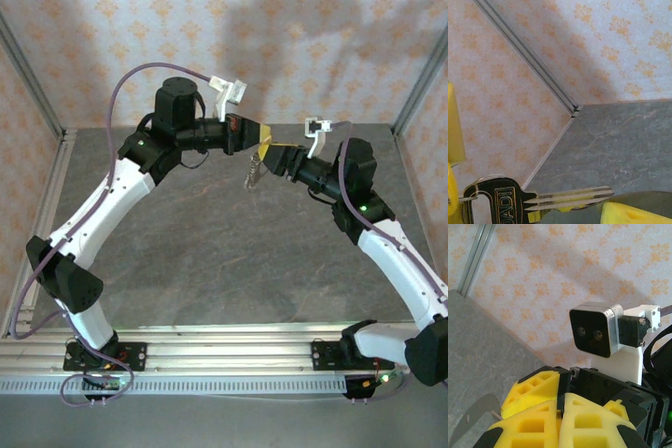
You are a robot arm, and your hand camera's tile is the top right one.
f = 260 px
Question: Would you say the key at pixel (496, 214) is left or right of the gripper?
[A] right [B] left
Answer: B

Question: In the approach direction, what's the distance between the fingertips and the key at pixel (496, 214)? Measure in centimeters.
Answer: 0.5cm

